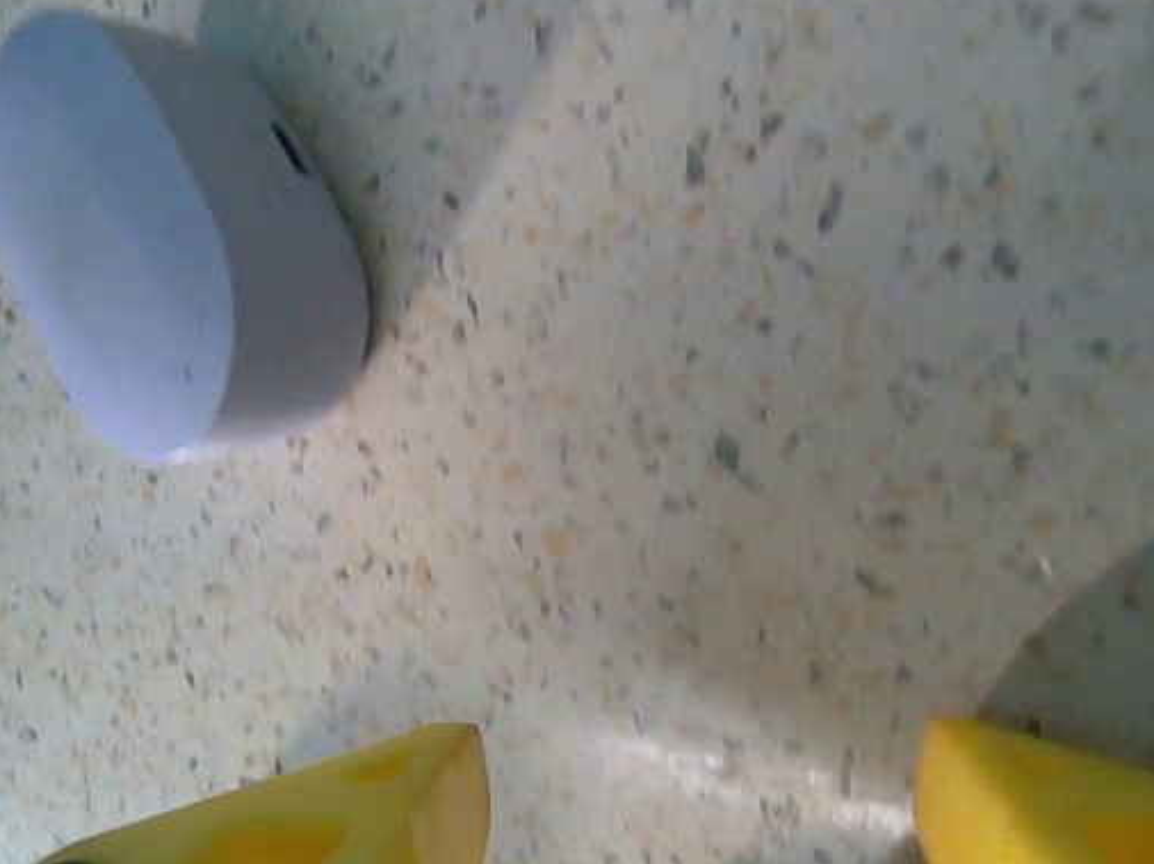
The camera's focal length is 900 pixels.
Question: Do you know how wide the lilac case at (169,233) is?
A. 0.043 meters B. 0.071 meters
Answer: A. 0.043 meters

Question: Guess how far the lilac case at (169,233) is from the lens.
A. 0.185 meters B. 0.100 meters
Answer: B. 0.100 meters

